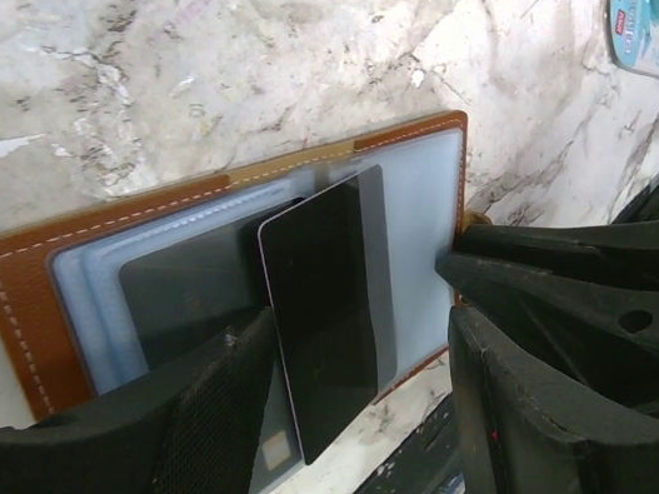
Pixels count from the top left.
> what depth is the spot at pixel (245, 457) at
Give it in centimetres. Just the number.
11.8
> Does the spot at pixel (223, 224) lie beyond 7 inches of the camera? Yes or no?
No
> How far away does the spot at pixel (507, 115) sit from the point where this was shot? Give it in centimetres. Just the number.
22.6
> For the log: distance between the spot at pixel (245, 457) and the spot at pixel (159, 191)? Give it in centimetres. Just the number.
6.4
